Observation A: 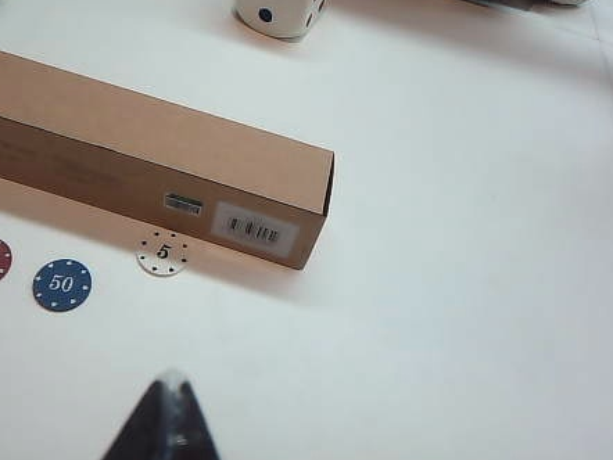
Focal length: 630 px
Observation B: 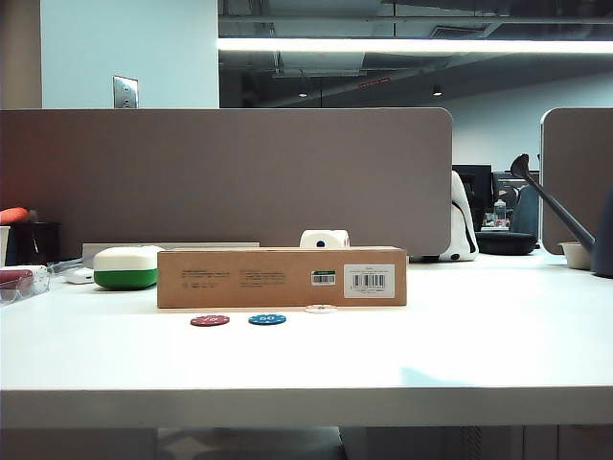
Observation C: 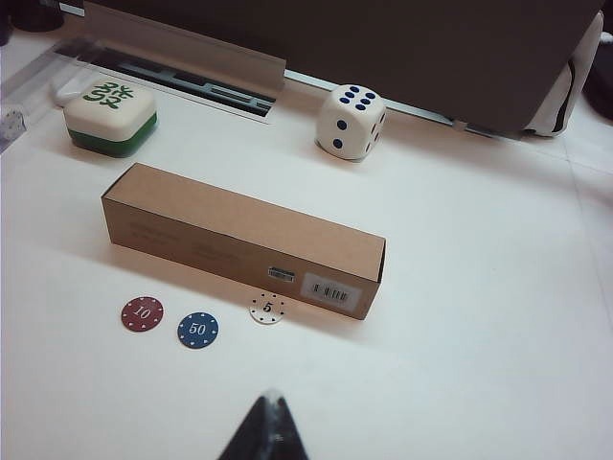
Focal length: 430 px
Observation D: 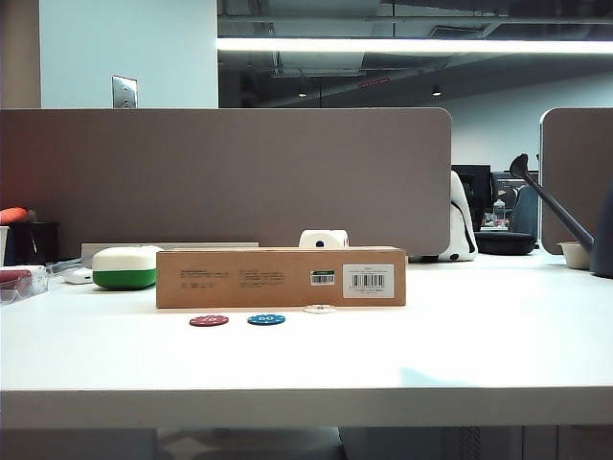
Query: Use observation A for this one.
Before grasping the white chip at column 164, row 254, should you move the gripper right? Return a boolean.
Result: False
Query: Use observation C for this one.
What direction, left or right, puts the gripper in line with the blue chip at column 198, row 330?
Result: left
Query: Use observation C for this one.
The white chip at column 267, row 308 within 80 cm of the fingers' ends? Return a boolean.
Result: True
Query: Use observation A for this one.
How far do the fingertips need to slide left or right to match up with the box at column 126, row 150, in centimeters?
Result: 6.9 to the left
